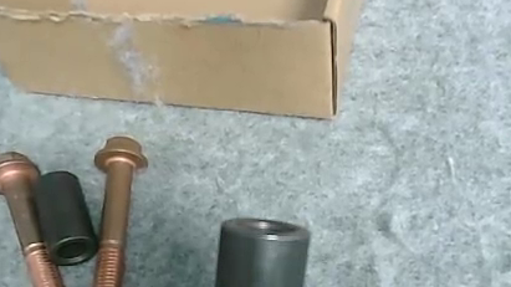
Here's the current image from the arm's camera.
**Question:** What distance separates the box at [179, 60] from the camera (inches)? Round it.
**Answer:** The box at [179, 60] sits about 9 in away.

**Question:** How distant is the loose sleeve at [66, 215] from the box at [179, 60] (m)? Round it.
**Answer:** Roughly 0.07 m.

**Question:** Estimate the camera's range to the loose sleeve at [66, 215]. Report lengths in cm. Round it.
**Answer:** That's 21 cm.

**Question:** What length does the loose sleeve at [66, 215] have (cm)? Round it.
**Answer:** I make the loose sleeve at [66, 215] about 4 cm.

